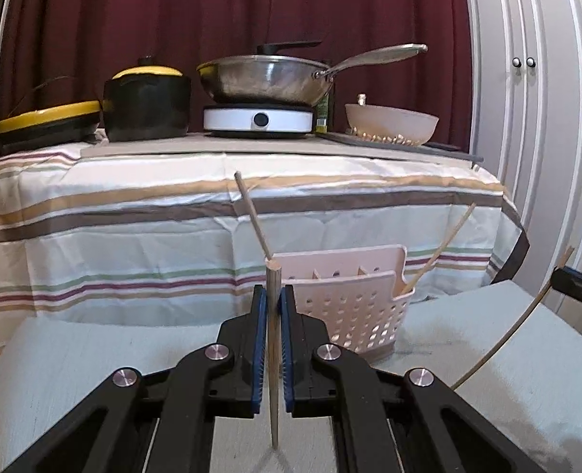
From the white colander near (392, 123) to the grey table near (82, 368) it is 69.2 centimetres.
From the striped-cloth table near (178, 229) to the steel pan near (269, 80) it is 32.4 centimetres.
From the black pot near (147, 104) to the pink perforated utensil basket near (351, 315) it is 55.1 centimetres.
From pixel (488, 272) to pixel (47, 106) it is 143.3 centimetres.
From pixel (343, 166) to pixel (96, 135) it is 59.3 centimetres.
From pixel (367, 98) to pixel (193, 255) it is 84.6 centimetres.
